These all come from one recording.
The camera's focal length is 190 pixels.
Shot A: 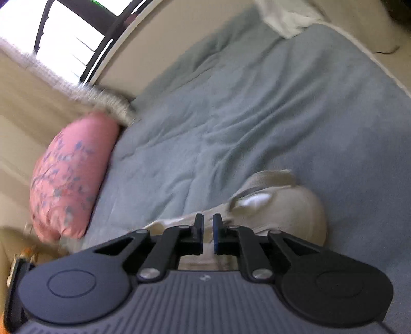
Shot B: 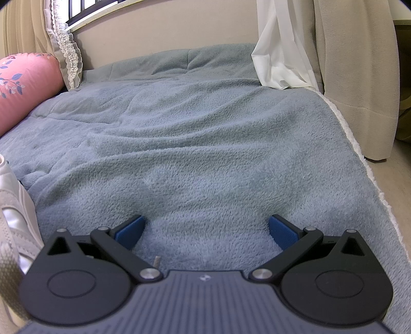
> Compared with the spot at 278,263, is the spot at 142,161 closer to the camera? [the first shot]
no
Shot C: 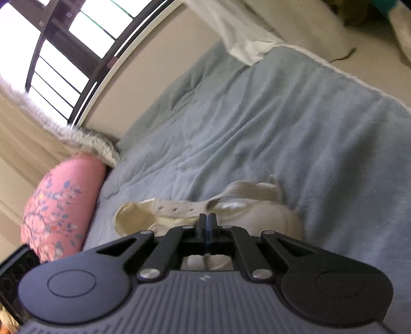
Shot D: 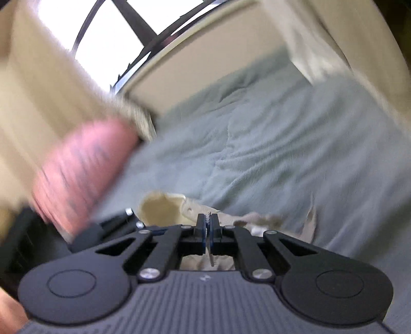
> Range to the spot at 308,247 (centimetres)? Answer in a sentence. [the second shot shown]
The depth at the spot at 308,247 is 6.8 cm.
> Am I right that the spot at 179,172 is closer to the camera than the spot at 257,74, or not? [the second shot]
yes
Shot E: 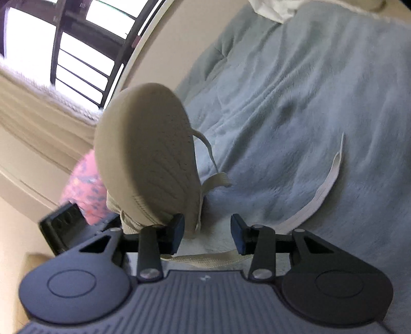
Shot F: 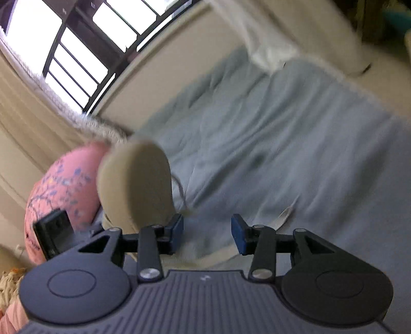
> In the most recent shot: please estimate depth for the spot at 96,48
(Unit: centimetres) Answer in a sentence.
The depth of the spot at 96,48 is 69.8 cm.
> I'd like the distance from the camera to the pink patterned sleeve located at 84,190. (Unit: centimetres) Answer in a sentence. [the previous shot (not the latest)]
In camera coordinates, the pink patterned sleeve located at 84,190 has a depth of 69.4 cm.
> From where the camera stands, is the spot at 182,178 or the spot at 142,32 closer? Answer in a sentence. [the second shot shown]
Checking the spot at 182,178 against the spot at 142,32, the one with less depth is the spot at 182,178.
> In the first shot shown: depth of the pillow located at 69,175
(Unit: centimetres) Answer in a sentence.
Looking through the camera, the pillow located at 69,175 is about 65.1 cm away.
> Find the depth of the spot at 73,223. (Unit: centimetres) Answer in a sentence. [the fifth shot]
Looking through the camera, the spot at 73,223 is about 23.5 cm away.
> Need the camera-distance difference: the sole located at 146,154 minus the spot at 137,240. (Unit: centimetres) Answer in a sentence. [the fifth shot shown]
Depth-wise, the sole located at 146,154 exceeds the spot at 137,240 by 3.2 cm.
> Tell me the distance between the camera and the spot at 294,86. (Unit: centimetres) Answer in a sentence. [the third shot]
Measured from the camera, the spot at 294,86 is 28.7 cm away.
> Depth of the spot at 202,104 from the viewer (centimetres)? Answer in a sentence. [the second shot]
Measured from the camera, the spot at 202,104 is 27.7 cm away.
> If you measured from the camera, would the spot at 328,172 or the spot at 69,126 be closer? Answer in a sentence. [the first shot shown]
Of the spot at 69,126 and the spot at 328,172, the one nearer the lens is the spot at 328,172.
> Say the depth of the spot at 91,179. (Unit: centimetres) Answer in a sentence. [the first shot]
Along the camera's viewing axis, the spot at 91,179 is 72.2 cm out.
